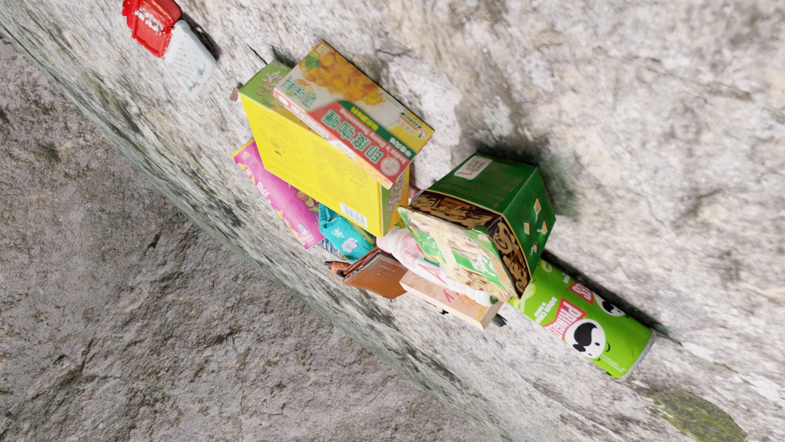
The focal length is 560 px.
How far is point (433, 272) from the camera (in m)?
0.756
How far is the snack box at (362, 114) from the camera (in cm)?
59.2
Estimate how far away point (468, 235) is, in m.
0.503
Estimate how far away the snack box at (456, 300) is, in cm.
82.8
